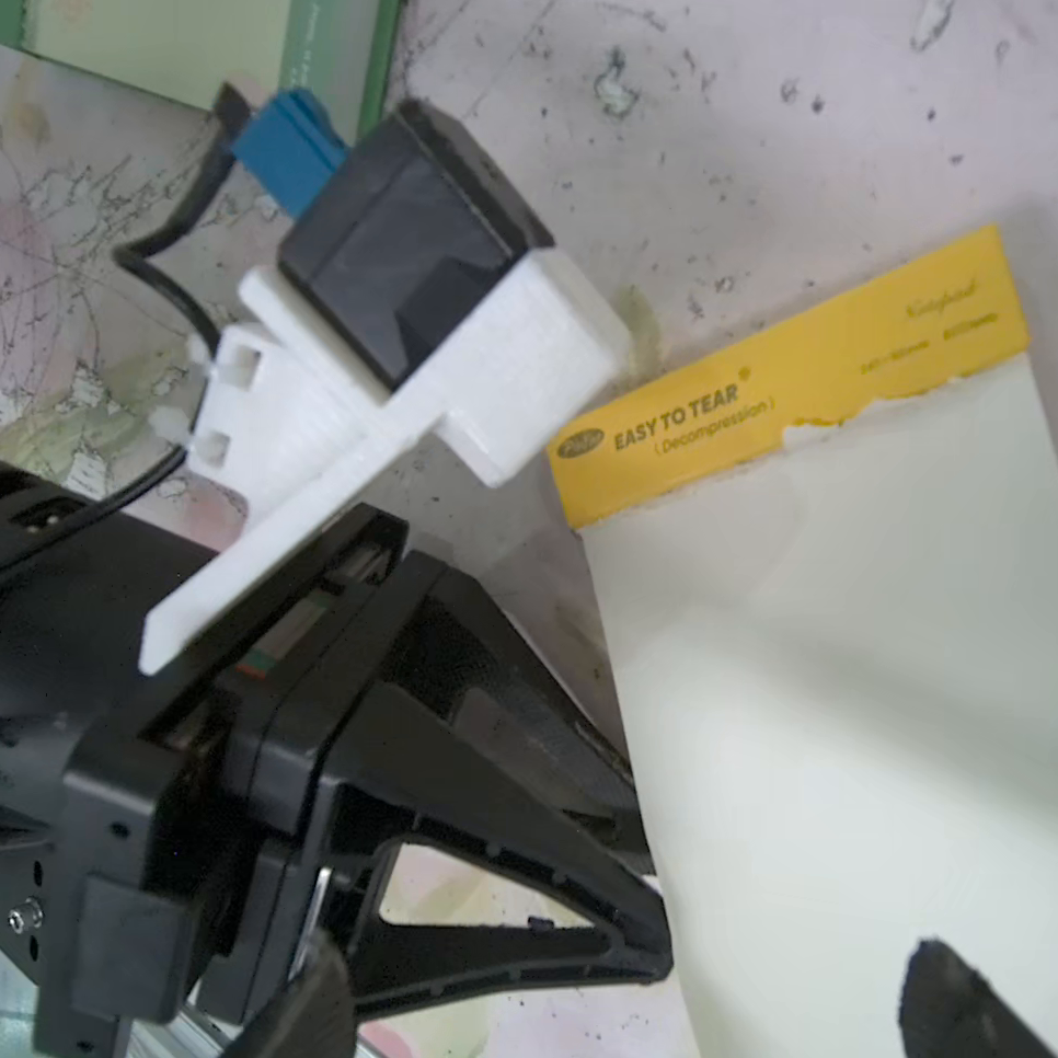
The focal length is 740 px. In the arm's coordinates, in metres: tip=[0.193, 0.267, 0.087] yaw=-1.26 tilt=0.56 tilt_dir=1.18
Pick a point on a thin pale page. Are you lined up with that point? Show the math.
Thin pale page: pixel (895, 783)
Going straight down, the gripper lands at: (762, 796)
Gap right in the image ≈ 0.026 m
Gap up in the image ≈ 0.005 m
Image right, in the arm's axes = (cos(yaw), sin(yaw)) = (cos(-1.26), sin(-1.26)) = (0.306, -0.952)
Image up, in the arm's axes = (-sin(yaw), cos(yaw)) = (0.952, 0.306)
Move = gap right * image right + gap up * image up = 0.026 * (0.306, -0.952) + 0.005 * (0.952, 0.306) = (0.013, -0.023) m
Target = tip + move = (0.193, 0.267) + (0.013, -0.023) = (0.206, 0.244) m
Distance to move = sqrt(0.013^2 + (-0.023)^2) = 0.026 m
Lined up (within 0.02 m)? 0.026 >= 0.02, so no
